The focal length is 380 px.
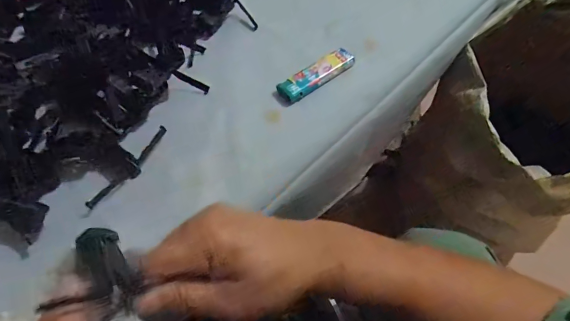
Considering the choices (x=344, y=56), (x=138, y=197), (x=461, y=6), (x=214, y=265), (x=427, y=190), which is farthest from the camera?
(x=427, y=190)

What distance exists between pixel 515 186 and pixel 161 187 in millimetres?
352

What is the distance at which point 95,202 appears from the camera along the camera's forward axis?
0.29 m

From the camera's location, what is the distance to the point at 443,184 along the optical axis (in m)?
0.49

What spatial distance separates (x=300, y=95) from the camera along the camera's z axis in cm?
34.2

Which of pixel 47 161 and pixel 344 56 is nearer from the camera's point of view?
pixel 47 161

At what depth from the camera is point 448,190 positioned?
0.48 m

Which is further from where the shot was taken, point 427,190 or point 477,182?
point 427,190

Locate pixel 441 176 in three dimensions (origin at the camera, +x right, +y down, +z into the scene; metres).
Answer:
(0.202, 0.021, 0.485)

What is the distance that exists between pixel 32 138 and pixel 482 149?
1.432 feet

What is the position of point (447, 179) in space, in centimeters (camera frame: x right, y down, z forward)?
(20.6, 2.4, 47.8)

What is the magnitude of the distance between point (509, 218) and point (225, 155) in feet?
1.08

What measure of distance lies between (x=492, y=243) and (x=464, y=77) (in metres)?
0.21

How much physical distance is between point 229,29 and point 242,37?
0.051 feet

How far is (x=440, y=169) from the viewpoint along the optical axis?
48.3 cm

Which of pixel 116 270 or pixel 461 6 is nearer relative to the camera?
pixel 116 270

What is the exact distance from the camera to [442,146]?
47.2cm

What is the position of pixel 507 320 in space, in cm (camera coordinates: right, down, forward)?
(14.4, 10.3, 24.3)

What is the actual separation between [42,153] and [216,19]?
20.8 cm

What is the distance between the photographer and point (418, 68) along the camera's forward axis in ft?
1.28

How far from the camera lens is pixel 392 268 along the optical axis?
0.25 metres

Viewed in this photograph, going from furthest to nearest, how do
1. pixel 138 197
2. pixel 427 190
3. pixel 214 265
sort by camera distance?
pixel 427 190 → pixel 138 197 → pixel 214 265

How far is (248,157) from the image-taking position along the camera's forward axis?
1.050ft
